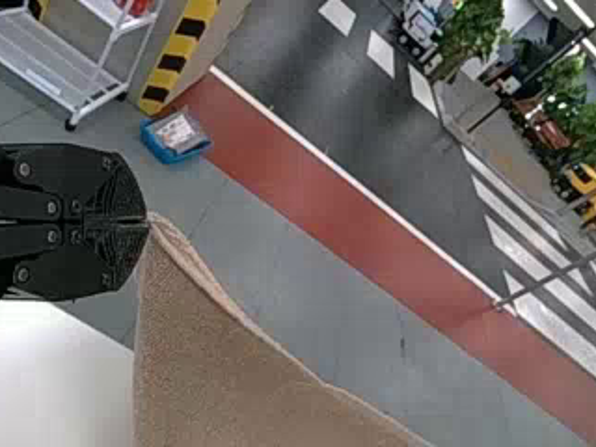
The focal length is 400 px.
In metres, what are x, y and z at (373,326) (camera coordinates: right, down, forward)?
(0.385, 0.531, 2.090)

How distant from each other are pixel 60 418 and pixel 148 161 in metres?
1.57

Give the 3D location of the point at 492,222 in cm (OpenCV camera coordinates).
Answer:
(218.6, -1.1, 461.4)

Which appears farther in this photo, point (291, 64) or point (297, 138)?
point (291, 64)

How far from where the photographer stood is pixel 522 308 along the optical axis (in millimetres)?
3561

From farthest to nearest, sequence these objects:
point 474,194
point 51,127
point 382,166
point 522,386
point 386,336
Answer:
point 474,194 > point 382,166 > point 522,386 > point 386,336 > point 51,127

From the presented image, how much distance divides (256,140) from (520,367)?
2.39 metres

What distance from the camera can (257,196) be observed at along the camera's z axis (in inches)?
84.78

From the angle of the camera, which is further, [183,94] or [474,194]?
[474,194]

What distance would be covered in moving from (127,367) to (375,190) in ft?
9.42

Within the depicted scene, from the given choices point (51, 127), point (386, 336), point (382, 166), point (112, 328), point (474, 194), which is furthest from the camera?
point (474, 194)

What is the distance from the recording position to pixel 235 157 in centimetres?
224.9

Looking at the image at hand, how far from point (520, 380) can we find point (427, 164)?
2.39 metres

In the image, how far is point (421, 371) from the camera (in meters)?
2.13

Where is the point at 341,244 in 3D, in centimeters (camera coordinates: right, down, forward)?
(25.4, 12.6, 238.4)

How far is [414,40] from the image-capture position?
26.965 ft

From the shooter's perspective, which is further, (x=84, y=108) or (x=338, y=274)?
(x=338, y=274)

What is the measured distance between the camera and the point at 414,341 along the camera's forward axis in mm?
2244

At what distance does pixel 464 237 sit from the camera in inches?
147.84

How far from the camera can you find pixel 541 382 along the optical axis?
2.91 m

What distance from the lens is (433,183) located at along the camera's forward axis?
415.8cm

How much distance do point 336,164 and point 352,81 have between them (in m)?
2.06

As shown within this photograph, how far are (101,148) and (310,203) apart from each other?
121.0cm
